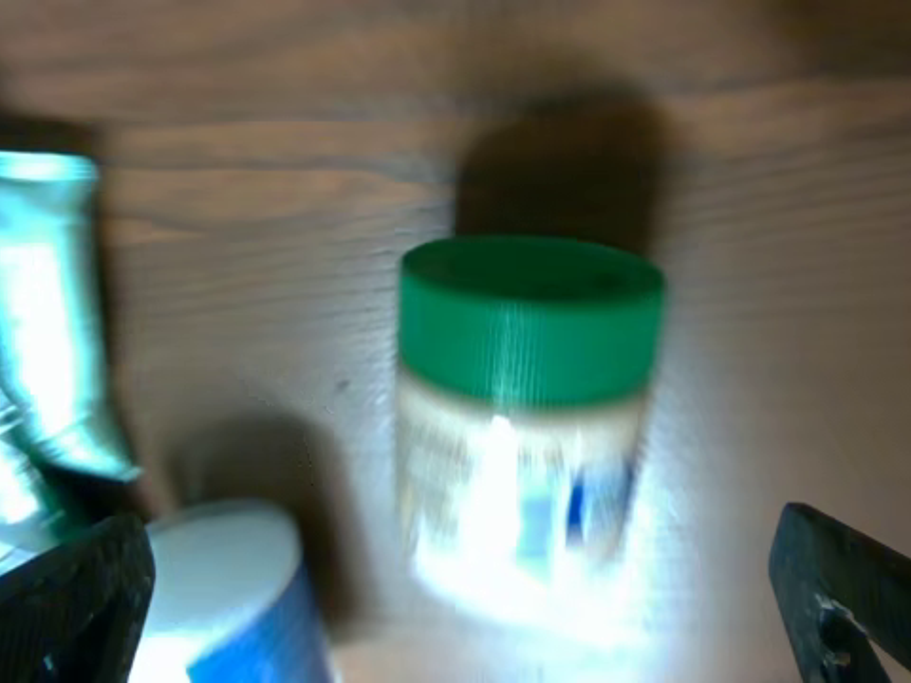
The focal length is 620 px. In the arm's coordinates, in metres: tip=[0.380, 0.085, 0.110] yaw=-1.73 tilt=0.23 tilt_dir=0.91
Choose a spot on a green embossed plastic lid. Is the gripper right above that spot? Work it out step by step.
Green embossed plastic lid: pixel (528, 310)
Going straight down, the gripper lands at: (485, 450)
Offset right in the picture ≈ 0.007 m
Offset up in the picture ≈ 0.031 m
Picture right, in the arm's axes = (cos(yaw), sin(yaw)) = (cos(-1.73), sin(-1.73)) = (-0.159, -0.987)
Picture up, in the arm's axes = (-sin(yaw), cos(yaw)) = (0.987, -0.159)
Move = offset right * picture right + offset up * picture up = 0.007 * (-0.159, -0.987) + 0.031 * (0.987, -0.159) = (0.029, -0.012) m
Goal = tip + move = (0.380, 0.085) + (0.029, -0.012) = (0.409, 0.073) m
Length of the move = sqrt(0.029^2 + (-0.012)^2) = 0.031 m
Lined up (within 0.02 m)? 0.031 >= 0.02, so no
